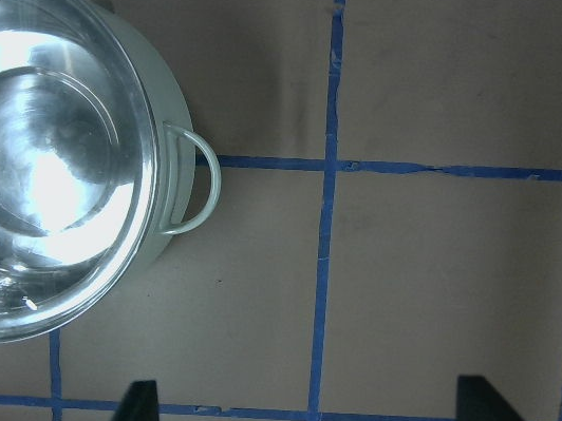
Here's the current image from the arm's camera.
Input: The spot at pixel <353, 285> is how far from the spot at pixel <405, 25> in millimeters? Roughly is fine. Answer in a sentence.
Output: It's about 228 millimetres.
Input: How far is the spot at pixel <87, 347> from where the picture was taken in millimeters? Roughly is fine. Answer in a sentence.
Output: I'd say 451 millimetres.
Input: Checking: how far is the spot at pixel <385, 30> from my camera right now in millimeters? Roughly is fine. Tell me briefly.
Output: Roughly 408 millimetres from the viewpoint.
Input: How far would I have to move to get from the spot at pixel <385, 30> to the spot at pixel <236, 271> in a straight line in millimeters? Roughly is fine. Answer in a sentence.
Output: The distance is about 244 millimetres.
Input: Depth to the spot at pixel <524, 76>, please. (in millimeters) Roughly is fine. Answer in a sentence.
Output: The camera is 414 millimetres from the spot at pixel <524, 76>.
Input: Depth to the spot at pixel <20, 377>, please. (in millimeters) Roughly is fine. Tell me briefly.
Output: 455 millimetres or so.
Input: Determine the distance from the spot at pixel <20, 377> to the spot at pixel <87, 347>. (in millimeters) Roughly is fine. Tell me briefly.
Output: Straight line: 72 millimetres.
